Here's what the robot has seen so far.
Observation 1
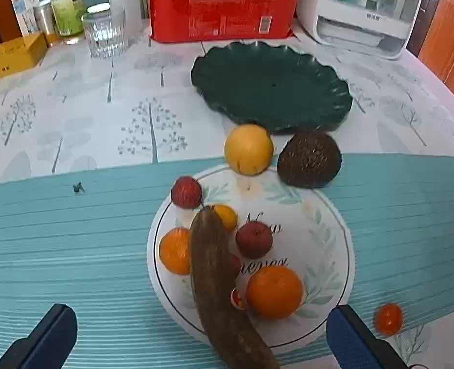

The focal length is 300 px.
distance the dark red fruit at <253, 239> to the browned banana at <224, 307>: 7 cm
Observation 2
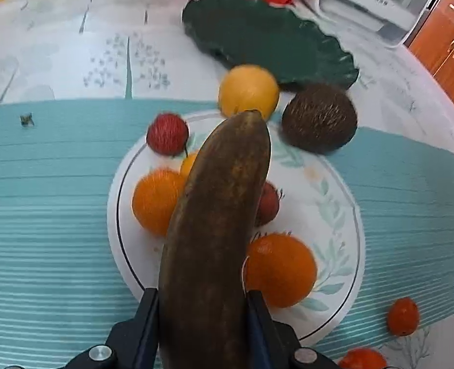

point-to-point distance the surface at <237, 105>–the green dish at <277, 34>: 23 cm
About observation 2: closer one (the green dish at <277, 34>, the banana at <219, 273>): the banana
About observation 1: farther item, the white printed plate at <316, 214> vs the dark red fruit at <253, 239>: the white printed plate
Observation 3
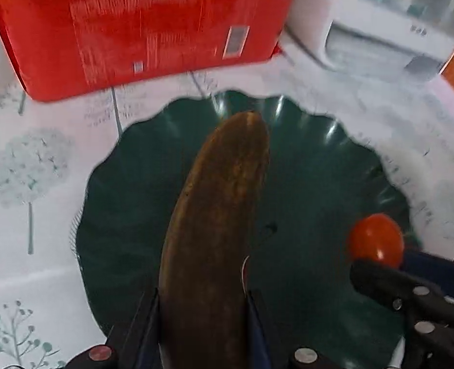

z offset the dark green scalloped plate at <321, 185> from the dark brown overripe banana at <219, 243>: 13 cm
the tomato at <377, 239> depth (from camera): 14 cm
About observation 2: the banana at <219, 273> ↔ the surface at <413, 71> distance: 70 cm
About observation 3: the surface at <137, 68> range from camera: 27 cm
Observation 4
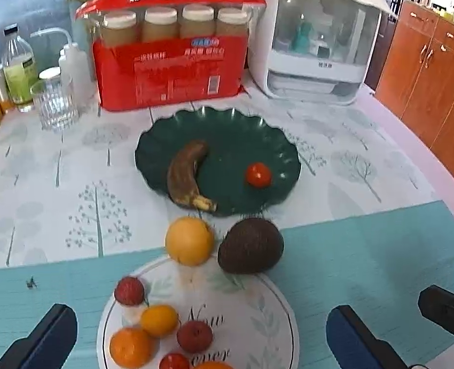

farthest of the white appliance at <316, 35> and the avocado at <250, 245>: the white appliance
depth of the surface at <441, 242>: 39 cm
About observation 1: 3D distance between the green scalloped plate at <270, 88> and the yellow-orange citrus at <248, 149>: 18 cm
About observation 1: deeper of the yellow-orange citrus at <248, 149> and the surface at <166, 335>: the yellow-orange citrus at <248, 149>
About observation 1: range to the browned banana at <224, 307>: 20 cm
